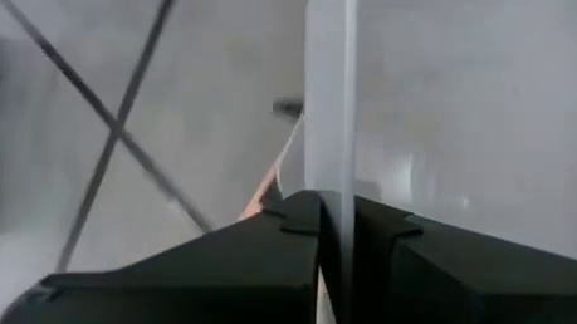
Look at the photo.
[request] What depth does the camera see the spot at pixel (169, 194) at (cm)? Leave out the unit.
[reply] 161.5
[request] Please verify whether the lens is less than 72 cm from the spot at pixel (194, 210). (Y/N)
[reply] N
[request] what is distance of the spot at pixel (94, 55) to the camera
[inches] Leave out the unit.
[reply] 73.5
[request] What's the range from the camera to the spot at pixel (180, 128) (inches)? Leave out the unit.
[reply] 62.1
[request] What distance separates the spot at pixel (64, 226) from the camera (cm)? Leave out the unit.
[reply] 204.7
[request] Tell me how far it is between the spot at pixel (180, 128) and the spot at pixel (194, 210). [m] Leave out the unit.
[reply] 0.320
